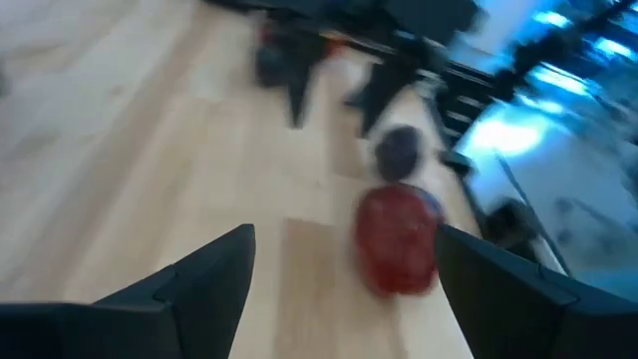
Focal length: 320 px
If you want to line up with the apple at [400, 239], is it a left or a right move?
right
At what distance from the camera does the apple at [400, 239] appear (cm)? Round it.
25
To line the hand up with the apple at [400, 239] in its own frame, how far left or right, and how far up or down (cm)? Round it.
5 right, 7 down
